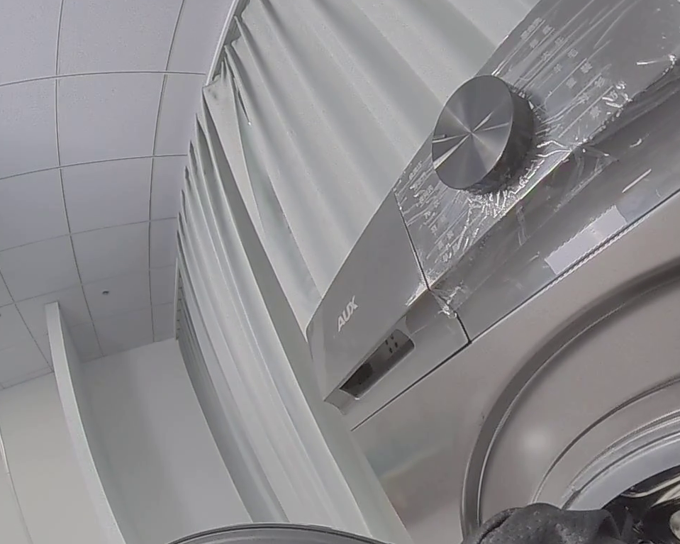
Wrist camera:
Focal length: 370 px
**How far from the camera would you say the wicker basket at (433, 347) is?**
Wicker basket not found.

